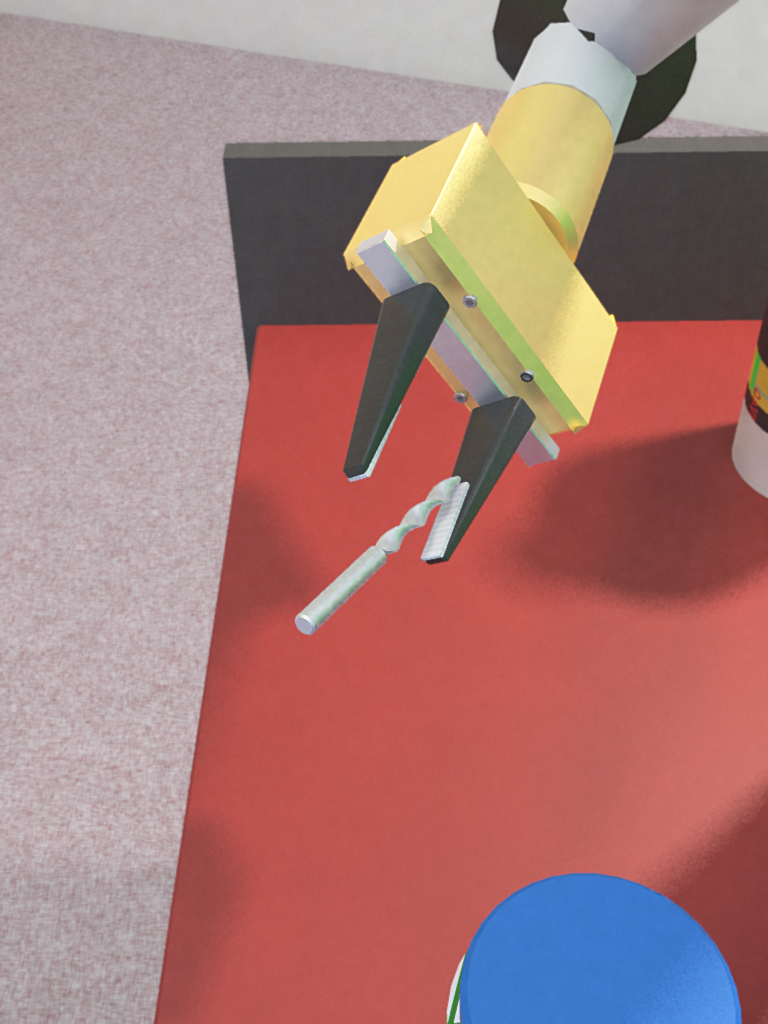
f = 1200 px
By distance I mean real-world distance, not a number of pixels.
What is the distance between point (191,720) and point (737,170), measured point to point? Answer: Just about 1.23 metres.
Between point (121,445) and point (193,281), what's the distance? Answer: roughly 0.56 metres
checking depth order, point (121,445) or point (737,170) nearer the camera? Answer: Point (737,170) is closest.
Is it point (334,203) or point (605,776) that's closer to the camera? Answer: Looks like point (605,776).
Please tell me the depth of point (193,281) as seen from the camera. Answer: Looks like 2.59 metres.
